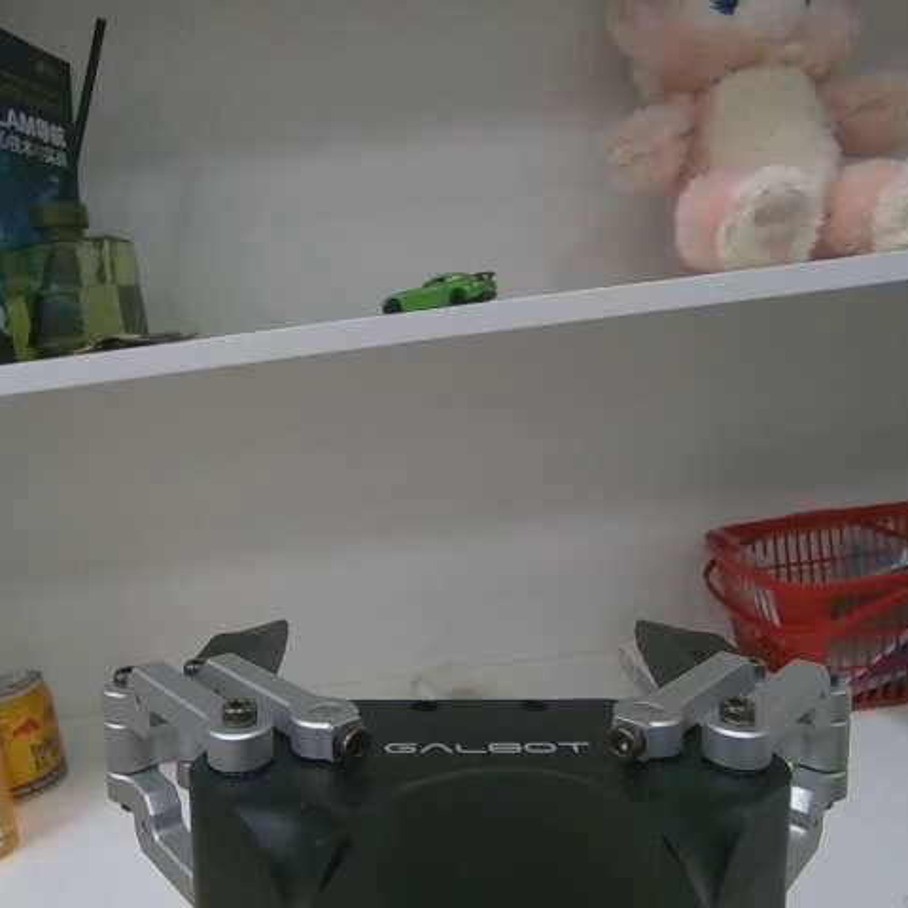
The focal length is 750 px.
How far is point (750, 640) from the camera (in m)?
0.653
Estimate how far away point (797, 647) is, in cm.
56.9
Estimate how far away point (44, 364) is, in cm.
45.3
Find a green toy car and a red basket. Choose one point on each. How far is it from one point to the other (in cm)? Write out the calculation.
Green toy car: pixel (445, 292), depth ≈ 49.9 cm
Red basket: pixel (823, 587), depth ≈ 54.7 cm
Offset across the image ≈ 34.9 cm
Depth offset = 54.7 - 49.9 = 4.8 cm
Distance = √(offset across the image² + depth offset²) = √(34.9² + 4.8²) = 35.2 cm
